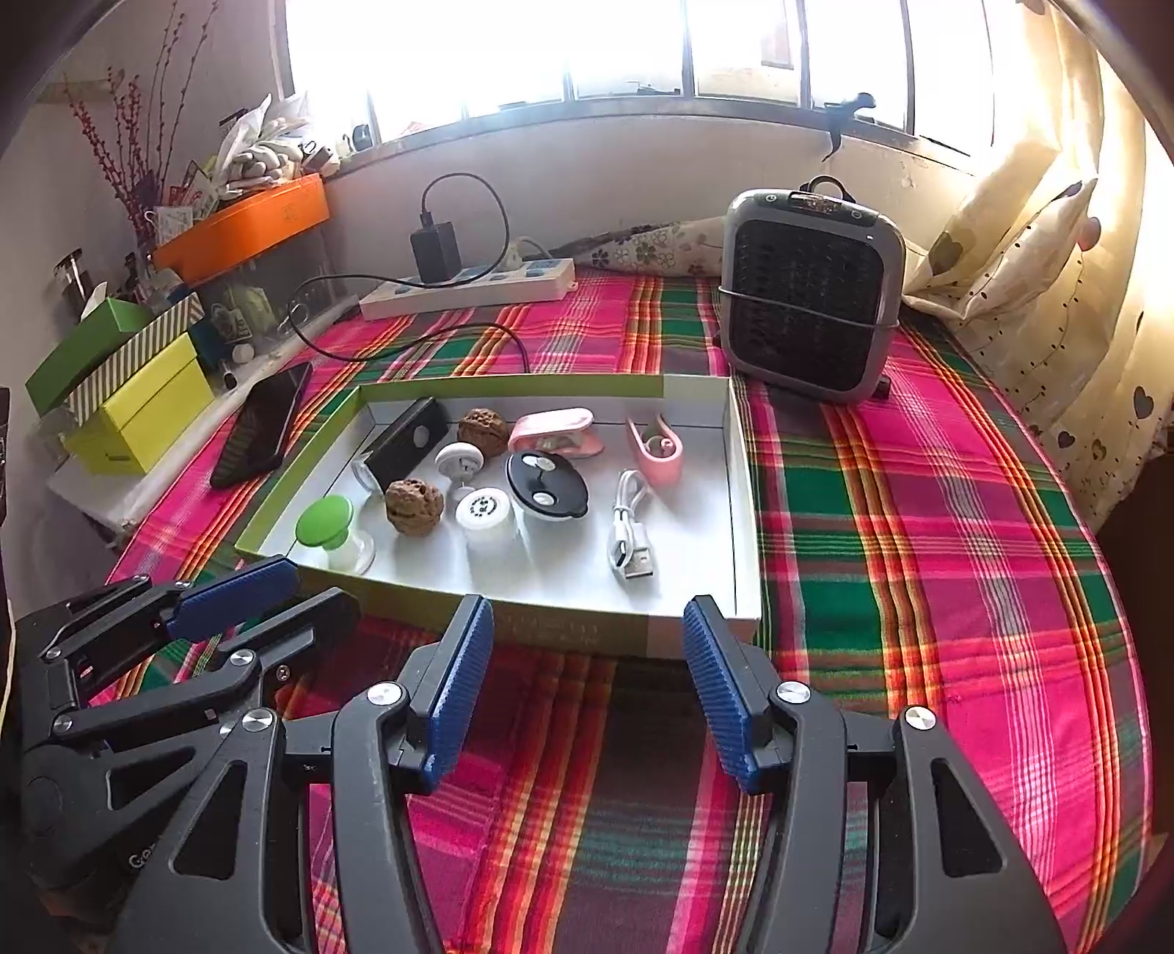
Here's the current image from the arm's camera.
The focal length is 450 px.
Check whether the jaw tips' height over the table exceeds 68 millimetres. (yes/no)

no

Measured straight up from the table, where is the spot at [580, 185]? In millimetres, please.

around 105 millimetres

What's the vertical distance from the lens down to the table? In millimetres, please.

around 165 millimetres

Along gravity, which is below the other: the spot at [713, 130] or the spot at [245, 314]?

the spot at [245, 314]

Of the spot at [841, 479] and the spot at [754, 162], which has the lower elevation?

the spot at [841, 479]

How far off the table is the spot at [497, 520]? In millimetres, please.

around 20 millimetres

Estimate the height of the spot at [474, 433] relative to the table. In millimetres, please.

around 22 millimetres

